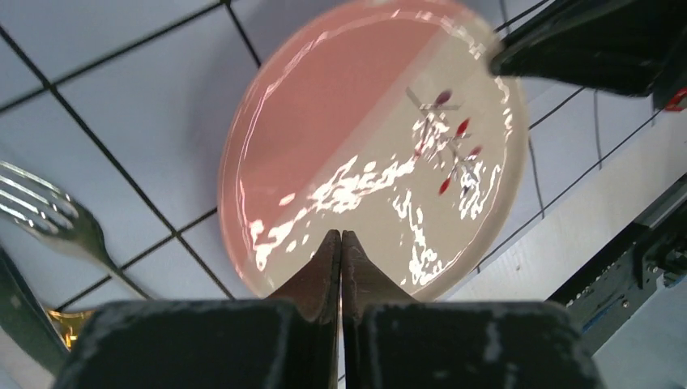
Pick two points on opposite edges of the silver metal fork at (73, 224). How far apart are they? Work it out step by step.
Physical size ≈ 2.3 cm
Edges: (58, 250), (84, 207)
Size in the image = √((84 - 58)² + (250 - 207)²) = 50 px
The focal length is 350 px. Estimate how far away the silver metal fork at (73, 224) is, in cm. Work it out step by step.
Distance = focal length × physical size / size in the image = 350 × 2.3 / 50 = 16.1 cm
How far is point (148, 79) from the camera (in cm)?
15.6
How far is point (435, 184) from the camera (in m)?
0.23
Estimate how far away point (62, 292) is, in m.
0.17
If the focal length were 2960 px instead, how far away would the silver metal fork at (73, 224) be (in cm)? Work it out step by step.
Distance = focal length × physical size / size in the image = 2960 × 2.3 / 50 = 136.2 cm
